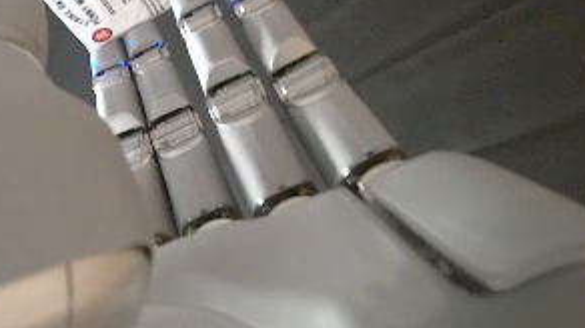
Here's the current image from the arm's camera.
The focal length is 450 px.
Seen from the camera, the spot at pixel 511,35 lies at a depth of 49cm.
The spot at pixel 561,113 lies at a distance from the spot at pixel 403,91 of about 12cm.
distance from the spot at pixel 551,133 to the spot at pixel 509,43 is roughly 8cm
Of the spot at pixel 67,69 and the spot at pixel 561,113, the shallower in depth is the spot at pixel 561,113.
